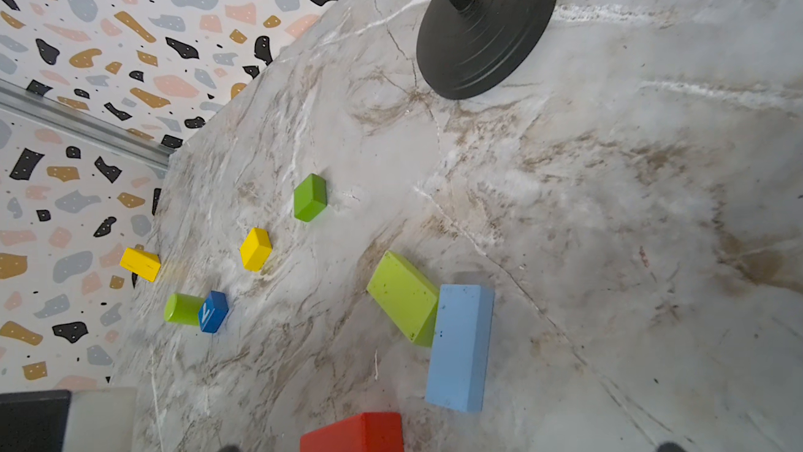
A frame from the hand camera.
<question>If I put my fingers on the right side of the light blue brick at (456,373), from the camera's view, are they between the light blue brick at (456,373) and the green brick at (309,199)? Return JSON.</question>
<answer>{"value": "no"}</answer>
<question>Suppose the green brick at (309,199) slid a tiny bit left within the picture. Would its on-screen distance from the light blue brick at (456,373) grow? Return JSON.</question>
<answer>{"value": "yes"}</answer>
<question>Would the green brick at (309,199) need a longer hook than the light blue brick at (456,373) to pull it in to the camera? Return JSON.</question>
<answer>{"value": "yes"}</answer>
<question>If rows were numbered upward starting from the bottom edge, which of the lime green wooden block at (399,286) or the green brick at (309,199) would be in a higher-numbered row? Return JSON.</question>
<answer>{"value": "the green brick"}</answer>
